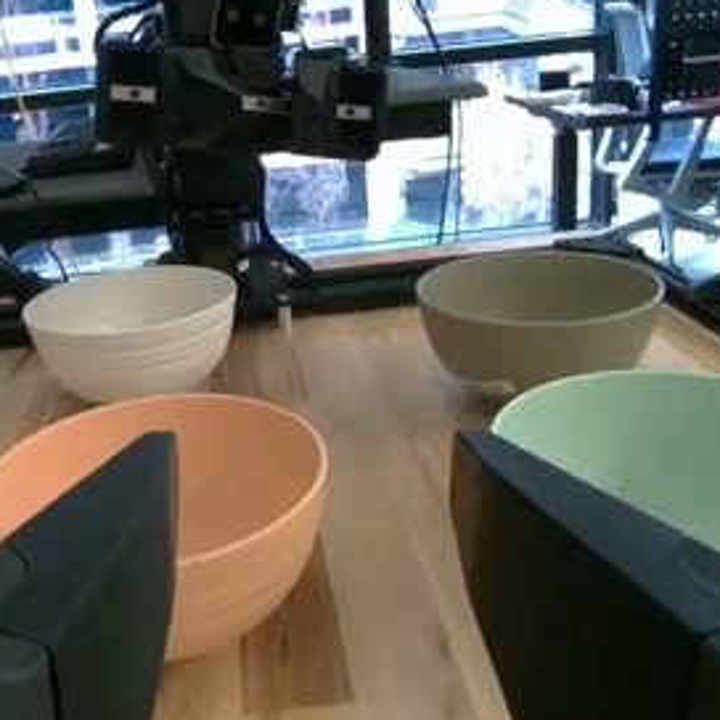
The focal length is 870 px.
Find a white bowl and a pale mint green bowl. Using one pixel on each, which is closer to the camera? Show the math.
White bowl: pixel (117, 305), depth ~ 67.4 cm
Pale mint green bowl: pixel (718, 451), depth ~ 39.2 cm
Comparison: 39.2 < 67.4
Closer: pale mint green bowl
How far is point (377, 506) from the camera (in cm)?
46.6
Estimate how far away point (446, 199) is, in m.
3.45
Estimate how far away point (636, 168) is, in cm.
338.5
